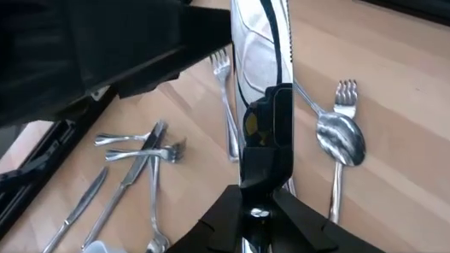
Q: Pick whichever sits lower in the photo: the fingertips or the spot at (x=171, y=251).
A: The spot at (x=171, y=251).
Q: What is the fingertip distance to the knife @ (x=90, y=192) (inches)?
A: 16
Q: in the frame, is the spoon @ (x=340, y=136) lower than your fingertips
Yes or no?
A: No.
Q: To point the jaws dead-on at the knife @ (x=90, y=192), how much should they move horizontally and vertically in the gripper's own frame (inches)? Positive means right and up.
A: (-9, -6)
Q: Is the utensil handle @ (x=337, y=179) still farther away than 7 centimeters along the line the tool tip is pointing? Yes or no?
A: Yes.
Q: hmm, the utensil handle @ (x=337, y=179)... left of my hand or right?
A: right
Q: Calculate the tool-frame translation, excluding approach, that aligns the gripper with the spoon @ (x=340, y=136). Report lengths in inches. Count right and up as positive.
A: (+4, -1)
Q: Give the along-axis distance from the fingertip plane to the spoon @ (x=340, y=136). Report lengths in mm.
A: 177
